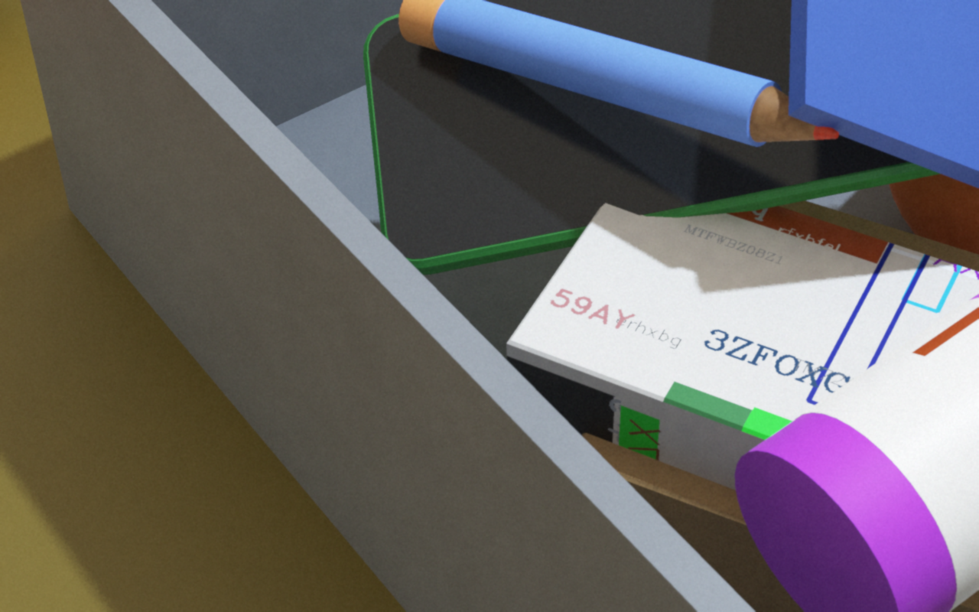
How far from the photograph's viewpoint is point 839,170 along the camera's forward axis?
1.594 feet

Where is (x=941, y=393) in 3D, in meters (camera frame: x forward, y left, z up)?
(0.389, -0.091, -0.018)

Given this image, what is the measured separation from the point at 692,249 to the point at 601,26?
0.232 ft

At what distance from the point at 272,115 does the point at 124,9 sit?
0.145 m

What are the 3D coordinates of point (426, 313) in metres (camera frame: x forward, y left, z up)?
(0.398, 0.013, -0.002)

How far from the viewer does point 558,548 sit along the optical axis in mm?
388

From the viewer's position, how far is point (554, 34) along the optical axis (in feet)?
1.600

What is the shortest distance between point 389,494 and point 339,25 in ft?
0.652

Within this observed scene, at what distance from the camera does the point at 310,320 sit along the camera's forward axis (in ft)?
1.486

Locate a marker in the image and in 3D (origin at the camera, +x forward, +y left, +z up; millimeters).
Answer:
(609, 69), at (476, -30, 58)

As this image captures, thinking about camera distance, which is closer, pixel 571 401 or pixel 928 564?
pixel 928 564

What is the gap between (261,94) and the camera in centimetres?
60.4

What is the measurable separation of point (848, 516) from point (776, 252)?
122 mm

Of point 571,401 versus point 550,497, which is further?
point 571,401

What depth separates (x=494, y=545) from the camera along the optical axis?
0.418 meters

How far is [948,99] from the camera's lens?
1.527 feet

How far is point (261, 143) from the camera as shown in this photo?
1.428 feet

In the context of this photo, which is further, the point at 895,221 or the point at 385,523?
the point at 895,221
